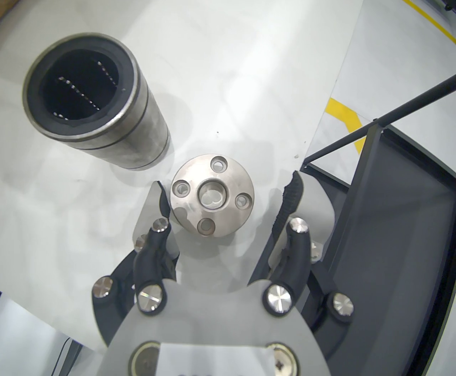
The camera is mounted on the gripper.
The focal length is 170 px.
Side to side, the width of the round metal flange at pixel (212, 196) is about 5.4 centimeters.
The estimated distance from the round metal flange at pixel (212, 196) to the steel bearing cylinder at pixel (96, 103) is 9.1 centimeters.
In camera coordinates, the steel bearing cylinder at pixel (96, 103) has a depth of 10.1 centimeters.
In this image, the depth of the round metal flange at pixel (212, 196) is roughly 11.3 centimeters.
